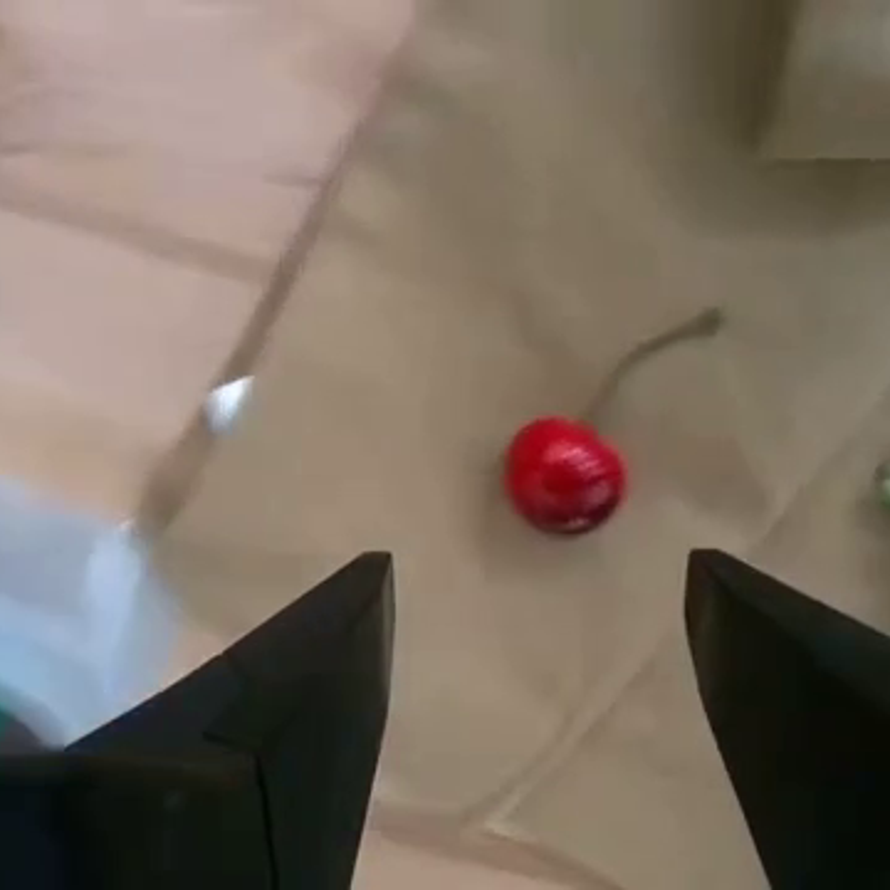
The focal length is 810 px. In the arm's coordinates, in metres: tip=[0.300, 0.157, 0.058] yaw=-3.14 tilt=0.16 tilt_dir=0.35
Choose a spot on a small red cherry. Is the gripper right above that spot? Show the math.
Small red cherry: pixel (562, 475)
Spot straight below the gripper: (569, 441)
Gap right in the image ~ -0.001 m
Gap up in the image ~ -0.006 m
Image right, in the arm's axes = (cos(yaw), sin(yaw)) = (cos(-3.14), sin(-3.14)) = (-1.000, -0.002)
Image up, in the arm's axes = (-sin(yaw), cos(yaw)) = (0.002, -1.000)
Move = gap right * image right + gap up * image up = -0.001 * (-1.000, -0.002) + (-0.006) * (0.002, -1.000) = (0.001, 0.006) m
Target = tip + move = (0.300, 0.157) + (0.001, 0.006) = (0.301, 0.163) m
Distance to move = sqrt(0.001**2 + 0.006**2) = 0.006 m
Lined up (within 0.02 m)? 0.006 < 0.02, so yes
